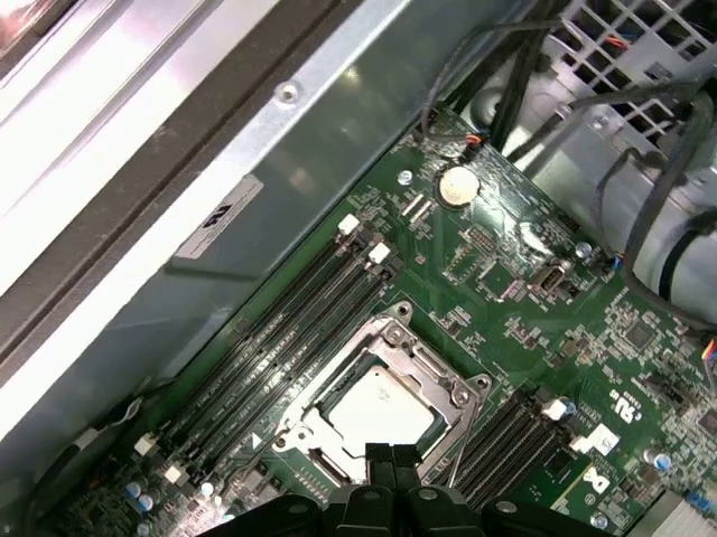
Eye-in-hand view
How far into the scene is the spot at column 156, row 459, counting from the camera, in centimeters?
about 21.4 cm
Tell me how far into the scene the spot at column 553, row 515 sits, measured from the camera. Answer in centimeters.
about 9.7 cm
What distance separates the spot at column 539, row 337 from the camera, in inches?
about 9.1 in
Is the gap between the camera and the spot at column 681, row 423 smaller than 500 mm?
yep
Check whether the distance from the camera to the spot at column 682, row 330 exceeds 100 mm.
yep
